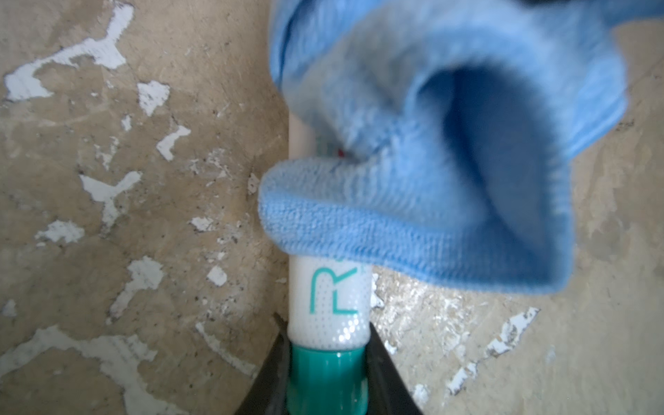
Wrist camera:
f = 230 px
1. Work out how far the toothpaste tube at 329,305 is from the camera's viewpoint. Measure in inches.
2.9
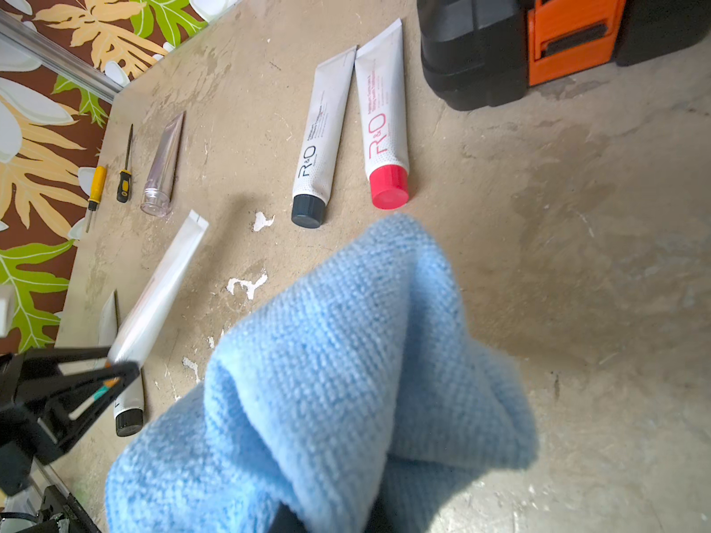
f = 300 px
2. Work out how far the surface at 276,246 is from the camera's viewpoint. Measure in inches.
11.7
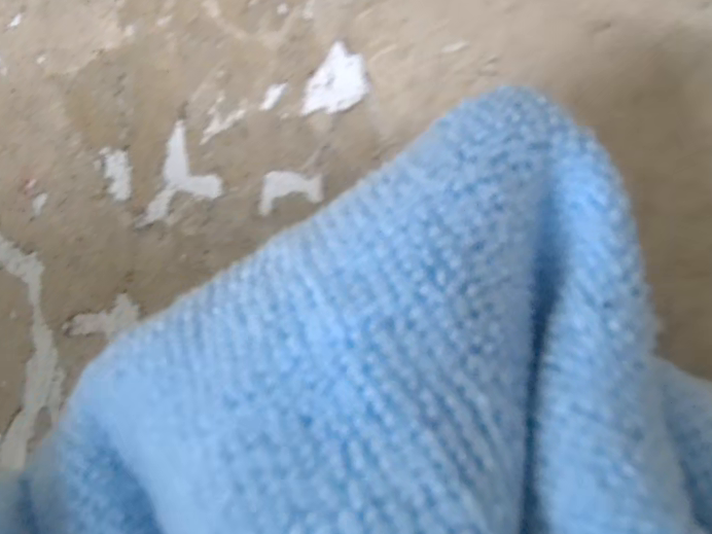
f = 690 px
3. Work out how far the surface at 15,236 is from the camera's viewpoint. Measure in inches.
7.4
